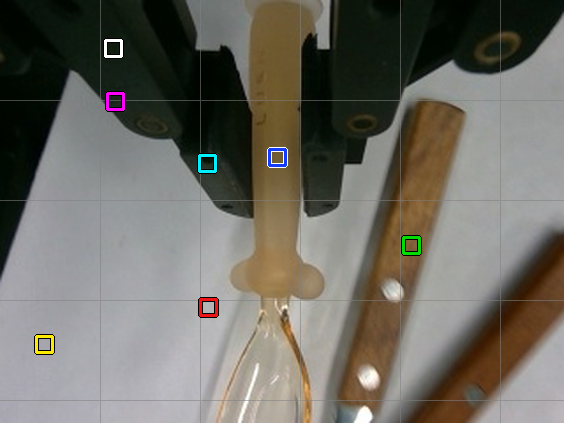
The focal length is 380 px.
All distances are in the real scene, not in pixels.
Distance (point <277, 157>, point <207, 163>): 1.9 centimeters
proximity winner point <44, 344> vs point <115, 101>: Point <115, 101>
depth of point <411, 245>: 11.5 centimeters
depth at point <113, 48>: 5.4 centimeters
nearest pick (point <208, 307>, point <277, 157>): Point <277, 157>
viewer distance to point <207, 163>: 7.7 centimeters
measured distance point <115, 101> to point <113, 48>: 1.4 centimeters
